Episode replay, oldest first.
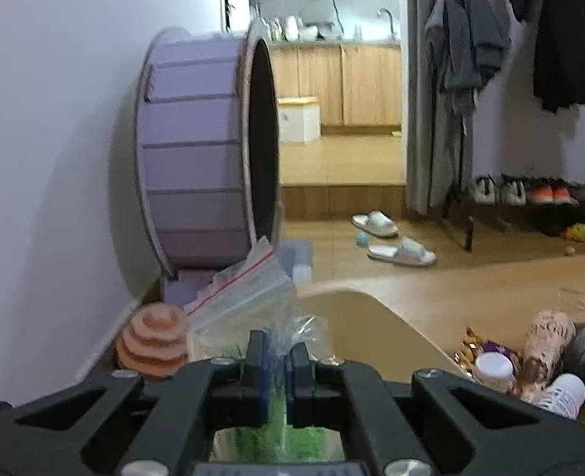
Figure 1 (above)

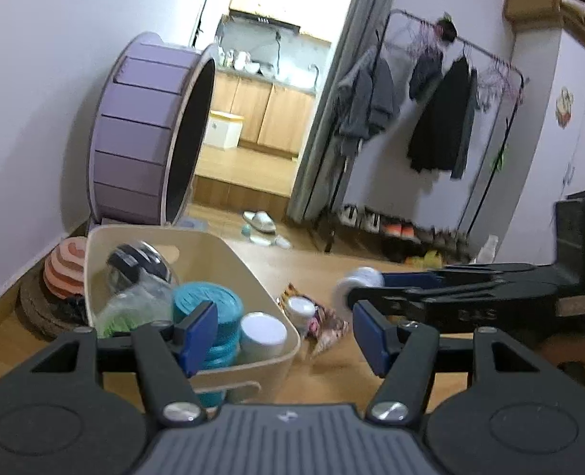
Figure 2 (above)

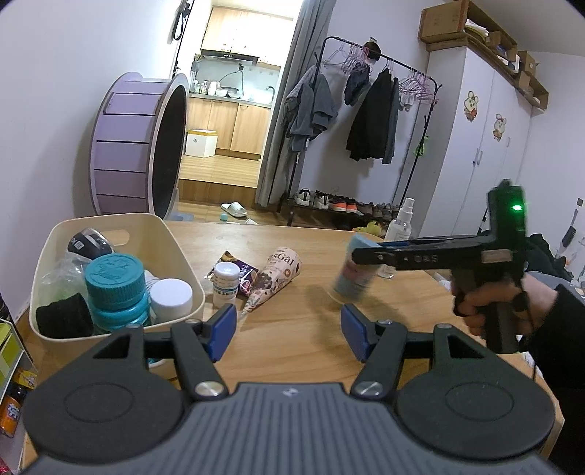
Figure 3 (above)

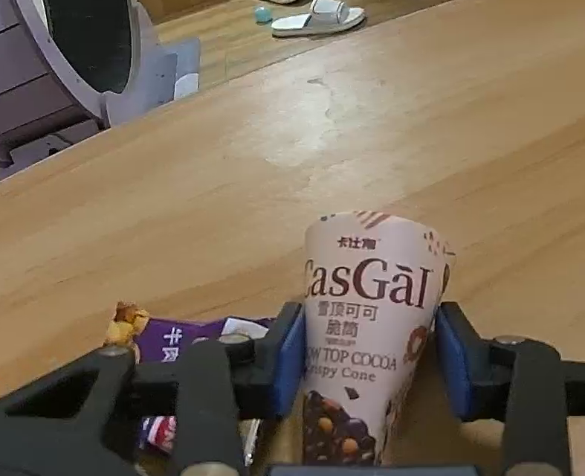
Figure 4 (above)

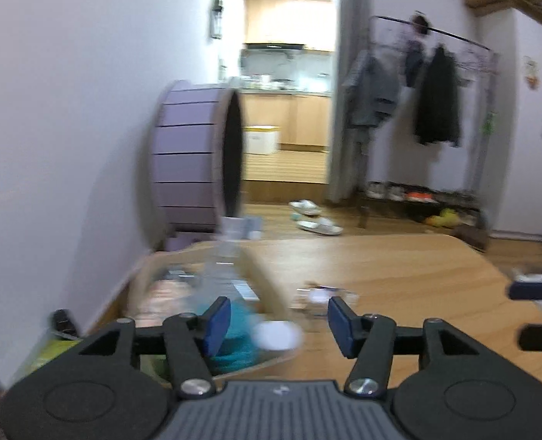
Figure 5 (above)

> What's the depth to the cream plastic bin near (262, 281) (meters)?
0.31 m.
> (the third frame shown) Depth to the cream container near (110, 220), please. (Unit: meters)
0.27 m.
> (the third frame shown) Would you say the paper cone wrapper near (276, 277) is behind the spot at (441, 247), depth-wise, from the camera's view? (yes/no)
Yes.
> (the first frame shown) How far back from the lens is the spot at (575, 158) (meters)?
1.93 m.
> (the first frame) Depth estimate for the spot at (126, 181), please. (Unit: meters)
1.24 m.
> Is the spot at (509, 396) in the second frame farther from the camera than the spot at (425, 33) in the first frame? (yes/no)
No.
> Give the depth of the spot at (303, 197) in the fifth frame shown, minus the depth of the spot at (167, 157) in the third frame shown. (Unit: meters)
0.68 m.
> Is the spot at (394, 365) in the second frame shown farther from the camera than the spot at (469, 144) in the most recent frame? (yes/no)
No.
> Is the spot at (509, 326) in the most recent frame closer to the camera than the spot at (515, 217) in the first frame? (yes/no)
Yes.
